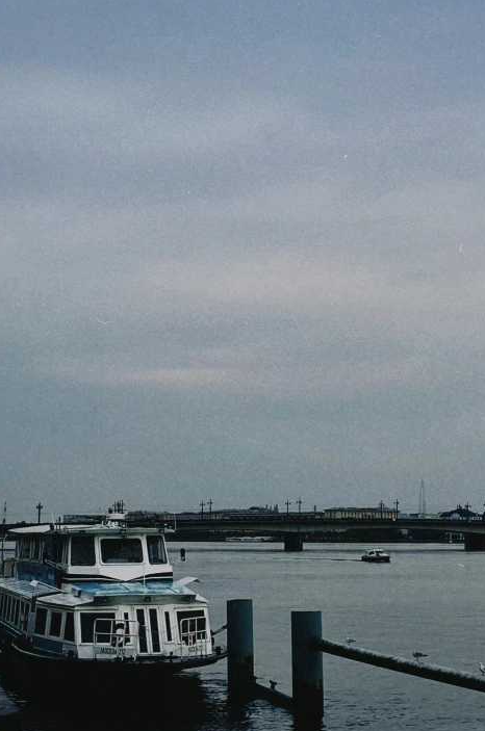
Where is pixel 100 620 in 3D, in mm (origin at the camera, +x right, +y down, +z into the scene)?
(-4457, 8009, 33550)

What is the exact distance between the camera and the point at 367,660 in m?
25.0

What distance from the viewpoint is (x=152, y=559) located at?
38242mm

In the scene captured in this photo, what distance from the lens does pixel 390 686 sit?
40982 mm

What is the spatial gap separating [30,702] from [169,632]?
5.66 metres

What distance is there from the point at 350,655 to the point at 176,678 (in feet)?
51.5

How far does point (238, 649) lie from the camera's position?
33.8 metres

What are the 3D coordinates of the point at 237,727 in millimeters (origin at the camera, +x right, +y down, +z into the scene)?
(-141, 10853, 31997)

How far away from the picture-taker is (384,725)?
33.5 m

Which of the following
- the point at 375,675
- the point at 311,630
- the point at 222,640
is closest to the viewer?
the point at 311,630

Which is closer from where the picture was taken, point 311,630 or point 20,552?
point 311,630

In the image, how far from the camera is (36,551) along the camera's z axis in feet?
140

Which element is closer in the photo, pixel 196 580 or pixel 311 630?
pixel 311 630

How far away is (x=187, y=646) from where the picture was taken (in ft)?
112

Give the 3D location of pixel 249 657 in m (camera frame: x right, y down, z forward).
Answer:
(0.22, 9.33, 34.07)

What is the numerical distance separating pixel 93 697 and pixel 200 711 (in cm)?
347

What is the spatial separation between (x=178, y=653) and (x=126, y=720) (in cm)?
257

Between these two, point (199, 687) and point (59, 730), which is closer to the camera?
point (59, 730)

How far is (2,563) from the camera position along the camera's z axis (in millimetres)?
50142

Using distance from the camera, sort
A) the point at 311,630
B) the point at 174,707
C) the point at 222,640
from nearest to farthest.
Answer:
the point at 311,630 < the point at 174,707 < the point at 222,640

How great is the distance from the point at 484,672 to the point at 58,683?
15.2 m

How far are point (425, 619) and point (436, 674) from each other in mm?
48783

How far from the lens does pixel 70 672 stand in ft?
109
